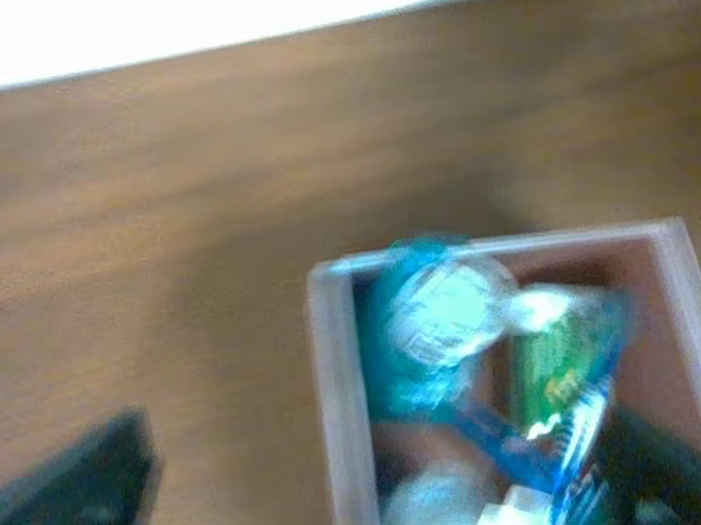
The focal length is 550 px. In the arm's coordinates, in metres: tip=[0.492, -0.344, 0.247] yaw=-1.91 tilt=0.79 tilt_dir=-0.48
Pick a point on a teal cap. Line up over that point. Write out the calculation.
Teal cap: at (426, 318)
Going straight down, the gripper lands at: (320, 427)
Error right in the picture: about 0.025 m
Error up in the picture: about 0.034 m
Picture right, in the arm's axes = (cos(yaw), sin(yaw)) = (cos(-1.91), sin(-1.91)) = (-0.333, -0.943)
Picture up, in the arm's axes = (-sin(yaw), cos(yaw)) = (0.943, -0.333)
Move = error right * picture right + error up * picture up = 0.025 * (-0.333, -0.943) + 0.034 * (0.943, -0.333) = (0.024, -0.035) m
Target = tip + move = (0.492, -0.344) + (0.024, -0.035) = (0.516, -0.379) m
Distance to move = sqrt(0.024^2 + (-0.035)^2) = 0.042 m
Already lined up (within 0.02 m)? 0.042 >= 0.02, so no
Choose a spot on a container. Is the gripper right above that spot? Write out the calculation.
Container: at (342, 427)
Going straight down, the gripper lands at: (320, 427)
Error right in the picture: about 0.006 m
Error up in the picture: about 0.000 m
Picture right, in the arm's axes = (cos(yaw), sin(yaw)) = (cos(-1.91), sin(-1.91)) = (-0.333, -0.943)
Picture up, in the arm's axes = (-sin(yaw), cos(yaw)) = (0.943, -0.333)
Move = error right * picture right + error up * picture up = 0.006 * (-0.333, -0.943) + 0.000 * (0.943, -0.333) = (-0.002, -0.006) m
Target = tip + move = (0.492, -0.344) + (-0.002, -0.006) = (0.490, -0.350) m
Distance to move = sqrt((-0.002)^2 + (-0.006)^2) = 0.006 m
Lined up (within 0.02 m)? 0.006 < 0.02, so yes
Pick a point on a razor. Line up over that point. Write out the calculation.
Razor: at (494, 434)
Going straight down, the gripper lands at: (320, 427)
Error right in the picture: about 0.107 m
Error up in the picture: about -0.004 m
Picture right, in the arm's axes = (cos(yaw), sin(yaw)) = (cos(-1.91), sin(-1.91)) = (-0.333, -0.943)
Picture up, in the arm's axes = (-sin(yaw), cos(yaw)) = (0.943, -0.333)
Move = error right * picture right + error up * picture up = 0.107 * (-0.333, -0.943) + (-0.004) * (0.943, -0.333) = (-0.039, -0.100) m
Target = tip + move = (0.492, -0.344) + (-0.039, -0.100) = (0.453, -0.444) m
Distance to move = sqrt((-0.039)^2 + (-0.100)^2) = 0.107 m
Already lined up (within 0.02 m)? 0.107 >= 0.02, so no
